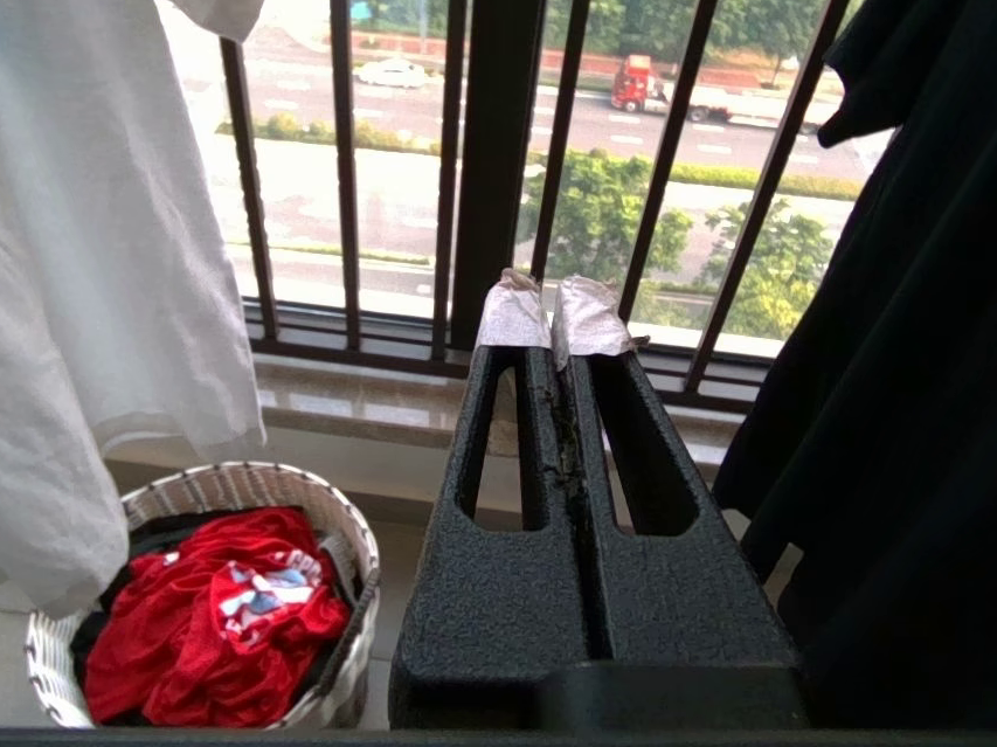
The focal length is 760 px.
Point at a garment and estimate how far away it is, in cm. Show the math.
Location: (228, 620)
Opposite edges: (110, 617), (348, 617)
Apparent size = 348 - 110 = 238 px
Real size ~ 25.8 cm
Depth = focal length * real size / apparent size = 760 * 25.8 / 238 = 82.4 cm
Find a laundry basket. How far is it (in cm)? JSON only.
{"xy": [296, 482], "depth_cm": 94.2}
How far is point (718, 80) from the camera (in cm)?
80.4
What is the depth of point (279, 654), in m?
0.808
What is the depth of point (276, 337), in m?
1.203
